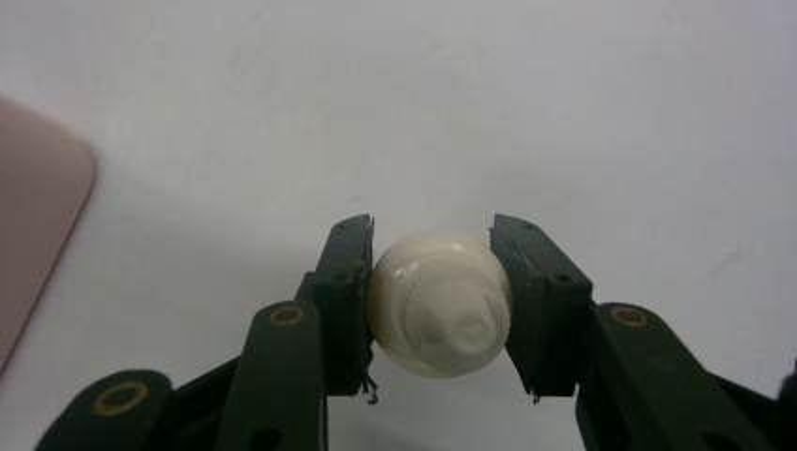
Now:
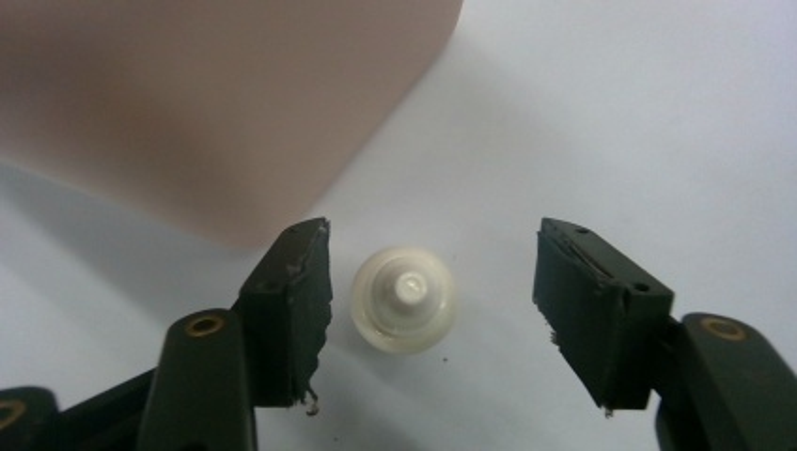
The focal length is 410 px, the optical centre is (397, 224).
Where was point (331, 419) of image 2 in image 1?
out of view
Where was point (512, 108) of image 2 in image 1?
[171, 249]
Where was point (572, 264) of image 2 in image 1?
on the gripper
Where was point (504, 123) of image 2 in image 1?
[166, 268]
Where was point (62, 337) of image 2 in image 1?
out of view
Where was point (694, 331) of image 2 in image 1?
on the gripper
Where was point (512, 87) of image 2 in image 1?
[167, 225]
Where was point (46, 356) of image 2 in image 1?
out of view
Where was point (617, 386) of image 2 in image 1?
on the gripper
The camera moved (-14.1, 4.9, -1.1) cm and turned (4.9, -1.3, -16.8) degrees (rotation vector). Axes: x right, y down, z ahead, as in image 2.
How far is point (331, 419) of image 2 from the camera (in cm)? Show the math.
Match in image 1: out of view, so can't triangulate
Estimated depth ≈ 15.1 cm
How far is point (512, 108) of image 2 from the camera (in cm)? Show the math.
Match in image 1: (171, 249)
Lens distortion: small
With the camera's turn undone = (171, 249) rotated by (-4.9, 1.3, 16.8) degrees = (180, 219)
Disparity in x = 180 - 512 = -332 px
Pixels from centre = 180 - 397 = -217 px
Depth = (focal length · move right - pixels from centre · move ahead) / disparity = (410 · (-14.1) - (-217) · (-1.1)) / (-332) = (-5781 - 238.7) / (-332) = -6019.7 / (-332) = 18.1 cm
